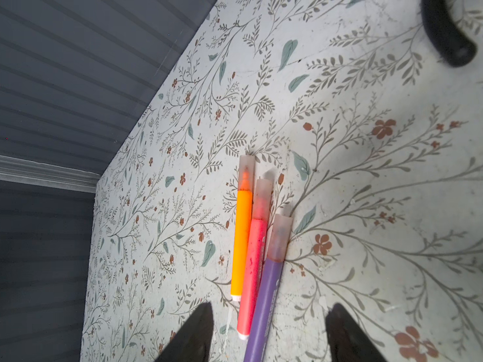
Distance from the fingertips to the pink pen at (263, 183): 0.123 m.
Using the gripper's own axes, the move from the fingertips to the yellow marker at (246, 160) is 0.023 m left, 0.012 m up and 0.154 m forward.
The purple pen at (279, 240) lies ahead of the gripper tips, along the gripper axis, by 0.083 m.
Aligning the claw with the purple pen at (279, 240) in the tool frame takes 0.009 m right and 0.029 m down.
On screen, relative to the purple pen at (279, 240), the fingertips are lower.
